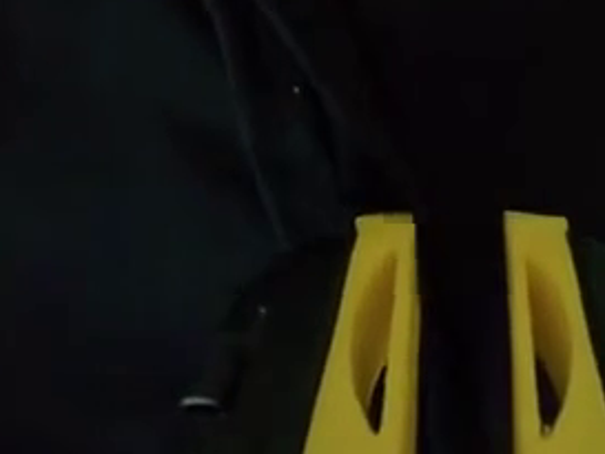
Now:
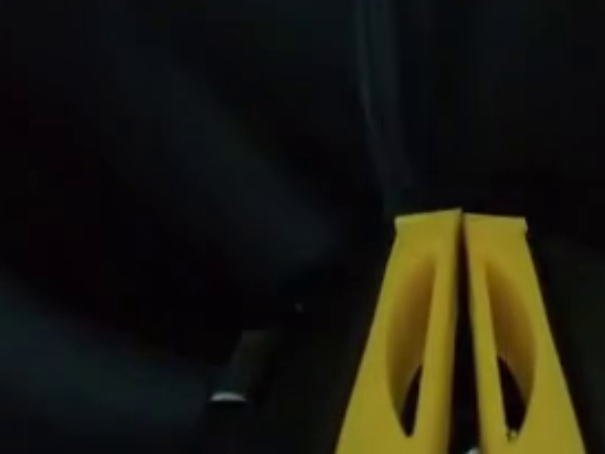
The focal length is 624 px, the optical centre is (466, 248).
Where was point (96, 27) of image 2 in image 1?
[36, 417]
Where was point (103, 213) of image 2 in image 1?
out of view
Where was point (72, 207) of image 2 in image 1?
out of view
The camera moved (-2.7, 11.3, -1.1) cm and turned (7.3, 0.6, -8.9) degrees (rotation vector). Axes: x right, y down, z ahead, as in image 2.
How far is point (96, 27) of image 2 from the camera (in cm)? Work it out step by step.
Match in image 1: (36, 417)
Lens distortion: too large to triangulate
Estimated depth ~ 15.8 cm
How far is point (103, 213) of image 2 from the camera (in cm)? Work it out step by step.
Match in image 1: out of view, so can't triangulate
Estimated depth ~ 16.2 cm
